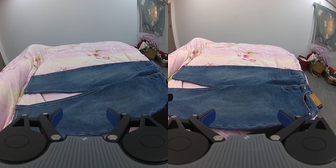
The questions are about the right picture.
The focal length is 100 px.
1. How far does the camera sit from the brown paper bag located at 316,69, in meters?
Its depth is about 1.746 meters.
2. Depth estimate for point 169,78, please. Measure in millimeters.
Approximately 519 millimeters.
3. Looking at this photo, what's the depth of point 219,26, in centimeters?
The depth is 184.6 centimeters.
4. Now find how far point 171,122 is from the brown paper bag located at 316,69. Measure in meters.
2.265 meters or so.
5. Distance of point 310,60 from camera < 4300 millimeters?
Yes.
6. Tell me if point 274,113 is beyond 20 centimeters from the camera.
Yes.
